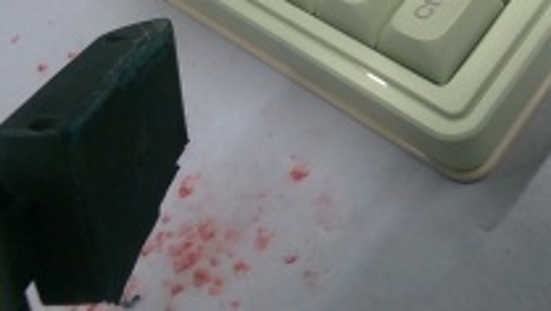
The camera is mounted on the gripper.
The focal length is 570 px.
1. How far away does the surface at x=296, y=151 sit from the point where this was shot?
147 millimeters
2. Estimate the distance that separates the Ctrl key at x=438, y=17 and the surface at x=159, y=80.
55 millimeters
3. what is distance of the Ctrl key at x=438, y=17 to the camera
110 millimeters
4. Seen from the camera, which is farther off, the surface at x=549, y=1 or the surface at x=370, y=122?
the surface at x=370, y=122
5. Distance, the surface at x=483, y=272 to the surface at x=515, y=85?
39 millimeters
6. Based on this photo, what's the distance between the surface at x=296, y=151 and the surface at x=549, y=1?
70 millimeters
